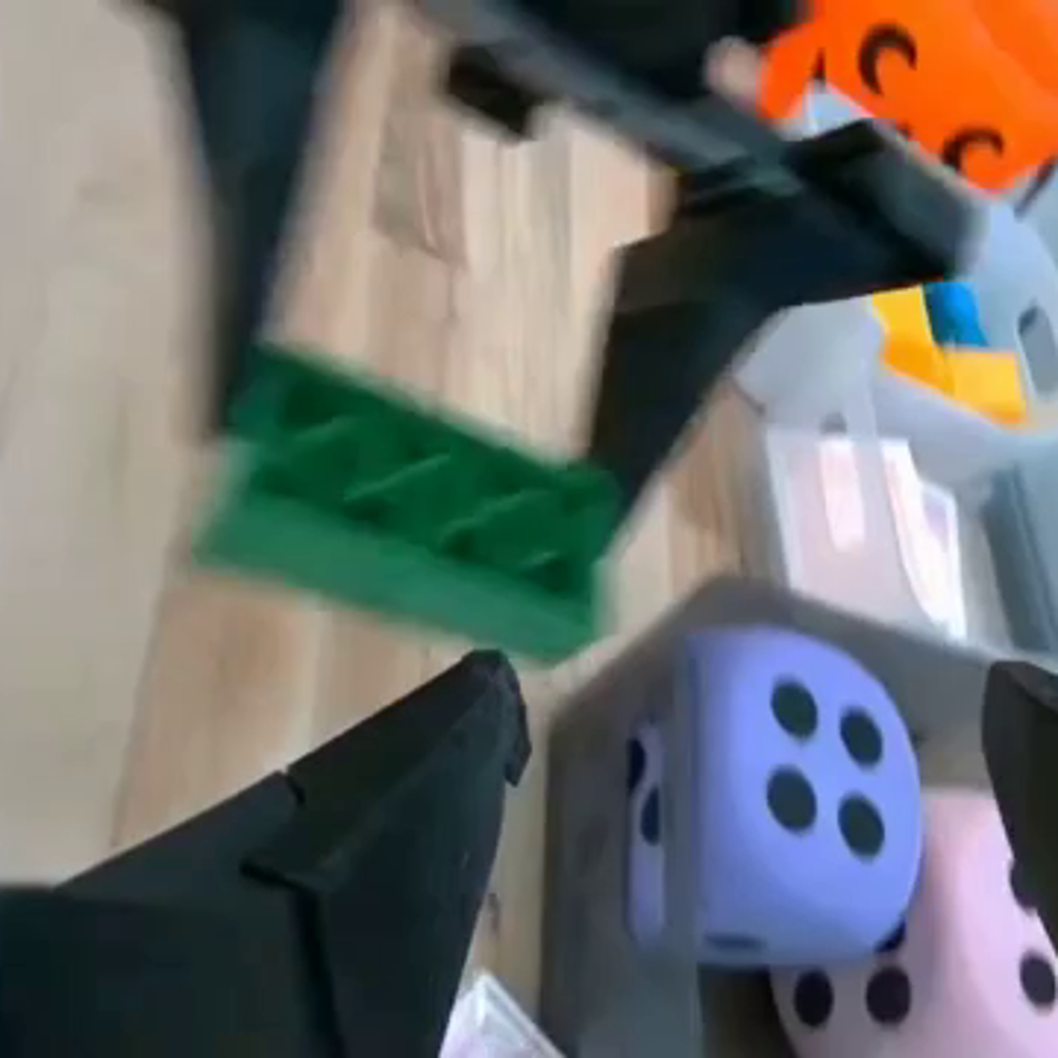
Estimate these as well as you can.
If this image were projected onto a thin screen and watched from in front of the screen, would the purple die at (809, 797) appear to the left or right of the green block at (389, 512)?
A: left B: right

B

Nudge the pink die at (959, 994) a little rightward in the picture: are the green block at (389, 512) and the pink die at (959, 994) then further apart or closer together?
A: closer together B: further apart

B

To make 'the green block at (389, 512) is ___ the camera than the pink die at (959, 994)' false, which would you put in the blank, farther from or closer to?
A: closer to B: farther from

B

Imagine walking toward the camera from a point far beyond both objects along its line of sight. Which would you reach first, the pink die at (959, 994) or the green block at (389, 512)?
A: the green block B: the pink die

B

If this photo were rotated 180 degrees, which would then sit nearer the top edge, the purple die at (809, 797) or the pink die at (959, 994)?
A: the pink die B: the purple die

A

